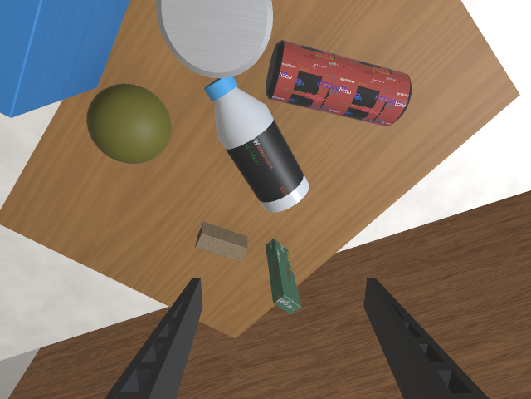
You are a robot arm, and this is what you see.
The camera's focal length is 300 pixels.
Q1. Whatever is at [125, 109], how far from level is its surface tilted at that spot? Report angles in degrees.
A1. 37°.

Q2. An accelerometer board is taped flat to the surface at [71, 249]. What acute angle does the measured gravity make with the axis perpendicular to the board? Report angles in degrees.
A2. 0°.

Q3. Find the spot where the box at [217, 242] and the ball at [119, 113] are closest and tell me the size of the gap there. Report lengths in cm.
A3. 11 centimetres.

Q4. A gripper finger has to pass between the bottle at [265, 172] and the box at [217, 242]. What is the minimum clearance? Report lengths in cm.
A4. 6 centimetres.

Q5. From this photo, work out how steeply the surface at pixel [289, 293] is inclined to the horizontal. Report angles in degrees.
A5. 89°.

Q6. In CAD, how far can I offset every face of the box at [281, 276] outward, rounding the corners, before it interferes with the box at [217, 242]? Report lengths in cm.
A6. 3 centimetres.

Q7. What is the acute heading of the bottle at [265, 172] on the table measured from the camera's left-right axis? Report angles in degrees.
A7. 61°.

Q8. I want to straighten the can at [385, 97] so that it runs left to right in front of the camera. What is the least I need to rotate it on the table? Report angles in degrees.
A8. 13°.

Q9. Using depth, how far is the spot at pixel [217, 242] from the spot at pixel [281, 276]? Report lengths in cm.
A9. 9 centimetres.

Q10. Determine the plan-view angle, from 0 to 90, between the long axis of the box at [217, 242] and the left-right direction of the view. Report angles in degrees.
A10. 25°.

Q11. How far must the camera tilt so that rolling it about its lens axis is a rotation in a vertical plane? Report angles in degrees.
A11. 61°.

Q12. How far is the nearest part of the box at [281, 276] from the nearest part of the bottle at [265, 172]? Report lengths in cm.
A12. 7 centimetres.

